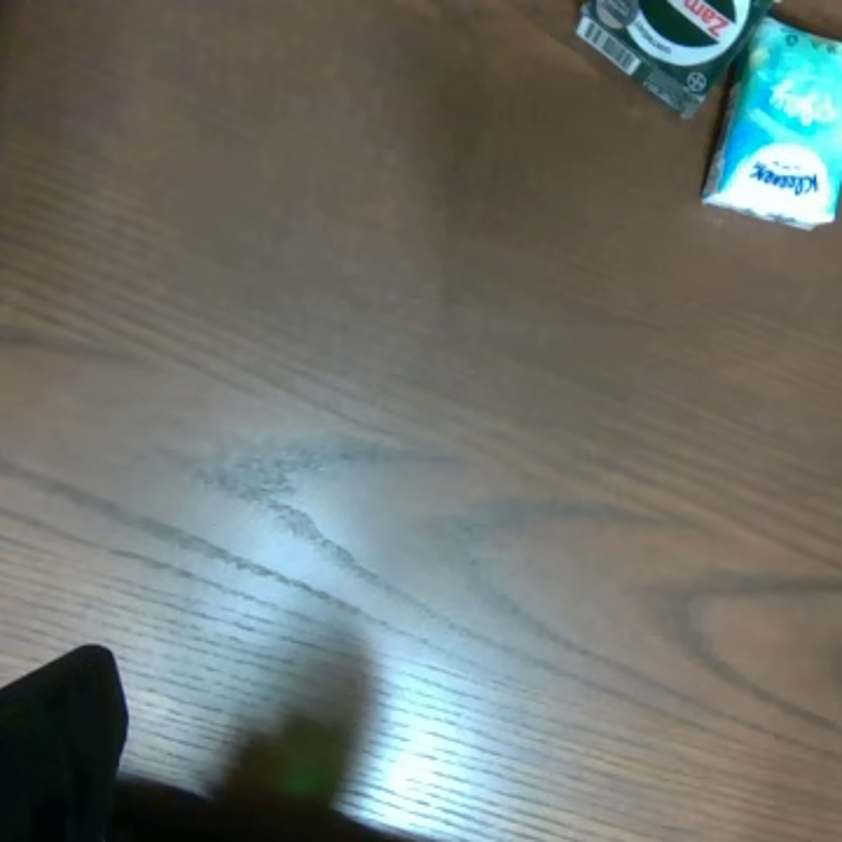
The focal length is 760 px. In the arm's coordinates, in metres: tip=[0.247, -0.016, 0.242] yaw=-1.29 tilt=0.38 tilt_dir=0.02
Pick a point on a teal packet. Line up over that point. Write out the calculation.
Teal packet: at (805, 73)
Spot straight below the gripper: (418, 444)
Gap right in the picture ≈ 0.158 m
Gap up in the picture ≈ 0.158 m
Picture right, in the arm's axes = (cos(yaw), sin(yaw)) = (cos(-1.29), sin(-1.29)) = (0.277, -0.961)
Picture up, in the arm's axes = (-sin(yaw), cos(yaw)) = (0.961, 0.277)
Move = gap right × picture right + gap up × picture up = 0.158 × (0.277, -0.961) + 0.158 × (0.961, 0.277) = (0.196, -0.108) m
Goal = tip + move = (0.247, -0.016) + (0.196, -0.108) = (0.443, -0.124) m
Length of the move = √(0.196² + (-0.108)²) = 0.224 m
Lined up before the move (within 0.02 m)? 0.224 ≥ 0.02, so no
